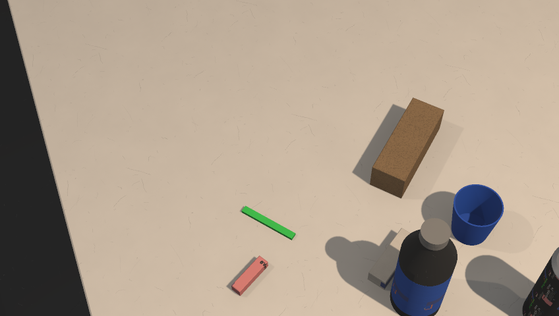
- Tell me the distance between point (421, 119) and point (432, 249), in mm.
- 268 mm
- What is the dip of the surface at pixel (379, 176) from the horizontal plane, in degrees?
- 90°
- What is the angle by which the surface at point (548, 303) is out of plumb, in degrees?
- 0°
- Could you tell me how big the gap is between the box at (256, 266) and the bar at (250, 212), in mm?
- 43 mm
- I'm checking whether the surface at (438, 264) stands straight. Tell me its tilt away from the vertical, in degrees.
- 27°
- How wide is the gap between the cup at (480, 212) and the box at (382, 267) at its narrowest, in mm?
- 46 mm
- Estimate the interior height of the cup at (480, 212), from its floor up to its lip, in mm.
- 56 mm
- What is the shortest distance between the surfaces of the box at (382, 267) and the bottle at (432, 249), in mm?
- 5 mm
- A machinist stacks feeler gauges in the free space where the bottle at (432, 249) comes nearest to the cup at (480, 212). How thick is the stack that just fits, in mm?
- 59 mm
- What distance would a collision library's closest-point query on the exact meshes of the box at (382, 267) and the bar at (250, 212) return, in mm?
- 105 mm
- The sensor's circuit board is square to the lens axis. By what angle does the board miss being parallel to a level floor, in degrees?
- 34°
